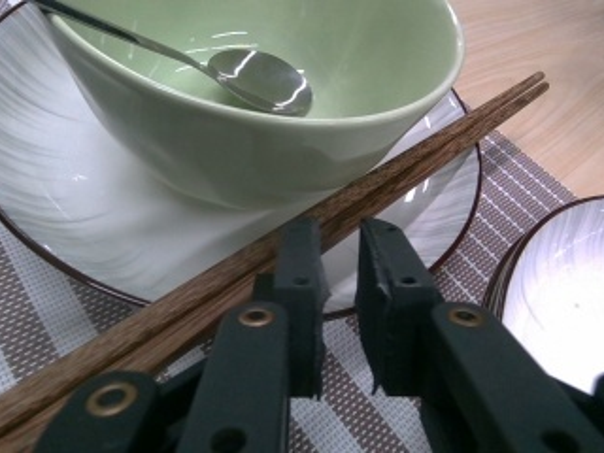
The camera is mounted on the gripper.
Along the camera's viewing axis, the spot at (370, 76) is 16.5 cm out.
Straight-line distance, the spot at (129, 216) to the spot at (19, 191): 3.4 cm.
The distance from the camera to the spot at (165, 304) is 7.8 cm.
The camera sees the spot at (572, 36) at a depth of 33.2 cm.
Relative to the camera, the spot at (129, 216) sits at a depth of 14.4 cm.
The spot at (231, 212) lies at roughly 15.8 cm from the camera.
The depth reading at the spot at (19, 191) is 11.8 cm.
